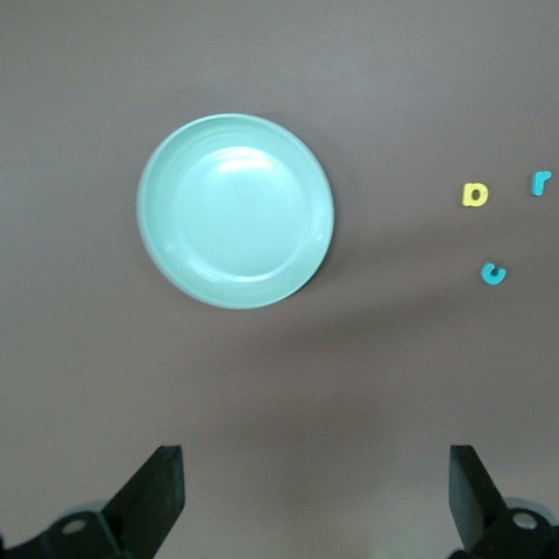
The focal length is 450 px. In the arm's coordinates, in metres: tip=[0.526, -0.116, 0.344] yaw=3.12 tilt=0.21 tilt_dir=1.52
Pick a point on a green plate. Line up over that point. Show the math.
Green plate: pixel (238, 212)
Spot straight below the gripper: (337, 247)
Error right in the picture ≈ -0.106 m
Error up in the picture ≈ 0.042 m
Picture right, in the arm's axes = (cos(yaw), sin(yaw)) = (cos(3.12), sin(3.12)) = (-1.000, 0.022)
Picture up, in the arm's axes = (-sin(yaw), cos(yaw)) = (-0.022, -1.000)
Move = error right · picture right + error up · picture up = -0.106 · (-1.000, 0.022) + 0.042 · (-0.022, -1.000) = (0.105, -0.044) m
Goal = tip + move = (0.526, -0.116) + (0.105, -0.044) = (0.631, -0.160) m
Distance to move = √(0.105² + (-0.044)²) = 0.114 m
Lined up already (within 0.02 m)? 0.114 ≥ 0.02, so no
